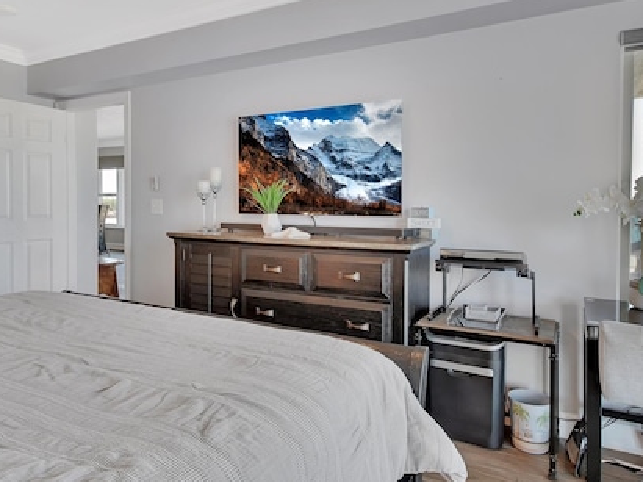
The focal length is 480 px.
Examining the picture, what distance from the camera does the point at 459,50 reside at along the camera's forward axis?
9.00 ft

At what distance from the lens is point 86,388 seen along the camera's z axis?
42.4 inches

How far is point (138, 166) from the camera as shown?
4053mm

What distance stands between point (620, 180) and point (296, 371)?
6.92 feet

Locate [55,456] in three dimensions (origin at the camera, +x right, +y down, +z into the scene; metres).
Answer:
(-0.44, 0.35, 0.78)

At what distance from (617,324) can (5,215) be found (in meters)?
4.25

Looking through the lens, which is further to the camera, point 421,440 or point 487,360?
point 487,360

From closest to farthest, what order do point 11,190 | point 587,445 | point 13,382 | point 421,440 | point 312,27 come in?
point 13,382
point 421,440
point 587,445
point 312,27
point 11,190

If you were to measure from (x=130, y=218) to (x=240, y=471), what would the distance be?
12.1ft

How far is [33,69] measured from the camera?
4.16m

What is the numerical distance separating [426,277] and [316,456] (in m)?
1.99

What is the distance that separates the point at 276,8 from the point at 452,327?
2133 millimetres

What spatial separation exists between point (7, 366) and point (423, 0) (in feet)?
7.89

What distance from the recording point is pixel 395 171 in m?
2.93

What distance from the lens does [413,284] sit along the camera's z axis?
8.39 feet

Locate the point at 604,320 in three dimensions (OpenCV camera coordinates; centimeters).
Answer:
(116, 32, 191)

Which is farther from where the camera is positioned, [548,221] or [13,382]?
[548,221]

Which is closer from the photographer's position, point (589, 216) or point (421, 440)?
point (421, 440)

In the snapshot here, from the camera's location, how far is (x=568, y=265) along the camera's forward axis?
2517 millimetres

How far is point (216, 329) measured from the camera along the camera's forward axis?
1554mm

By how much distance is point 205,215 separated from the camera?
12.1 ft

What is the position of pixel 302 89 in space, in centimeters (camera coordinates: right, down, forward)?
(-13, -102, 325)

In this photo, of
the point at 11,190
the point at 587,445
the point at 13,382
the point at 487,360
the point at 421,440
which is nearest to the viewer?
the point at 13,382
